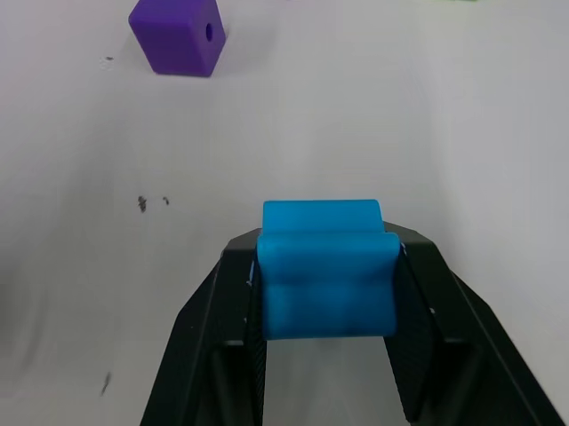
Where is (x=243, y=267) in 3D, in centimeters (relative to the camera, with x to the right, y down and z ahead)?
(-0.8, 1.1, 6.7)

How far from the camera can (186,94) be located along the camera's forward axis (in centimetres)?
16.4

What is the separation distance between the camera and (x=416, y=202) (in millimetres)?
124

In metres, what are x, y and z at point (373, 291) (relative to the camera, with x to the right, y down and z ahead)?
(0.019, 0.017, 0.072)

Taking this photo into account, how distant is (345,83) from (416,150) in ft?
0.15

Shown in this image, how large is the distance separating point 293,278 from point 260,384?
0.070 ft

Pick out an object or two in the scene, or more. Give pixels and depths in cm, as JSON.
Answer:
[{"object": "blue block", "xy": [325, 269], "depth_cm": 7.1}]

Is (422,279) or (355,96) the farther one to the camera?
(355,96)

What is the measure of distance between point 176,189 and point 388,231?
0.292 feet

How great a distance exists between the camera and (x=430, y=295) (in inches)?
2.38

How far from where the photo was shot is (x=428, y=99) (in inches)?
5.77

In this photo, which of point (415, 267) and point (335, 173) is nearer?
point (415, 267)

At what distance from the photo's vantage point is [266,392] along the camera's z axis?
8.1 cm

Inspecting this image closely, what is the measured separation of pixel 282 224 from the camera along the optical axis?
0.08m

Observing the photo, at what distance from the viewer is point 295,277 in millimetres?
72

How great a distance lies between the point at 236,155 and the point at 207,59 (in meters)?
0.05

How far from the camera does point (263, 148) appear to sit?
0.14 meters

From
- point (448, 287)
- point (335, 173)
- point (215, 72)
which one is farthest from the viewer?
point (215, 72)
